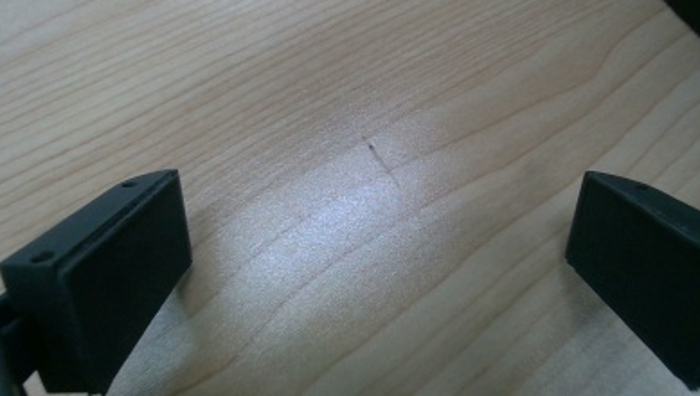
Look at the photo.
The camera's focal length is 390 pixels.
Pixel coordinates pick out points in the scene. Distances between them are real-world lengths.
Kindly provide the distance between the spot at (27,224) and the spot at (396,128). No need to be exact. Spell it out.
ten centimetres

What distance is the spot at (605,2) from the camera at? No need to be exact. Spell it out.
thirteen centimetres

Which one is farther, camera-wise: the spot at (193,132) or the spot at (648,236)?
the spot at (193,132)

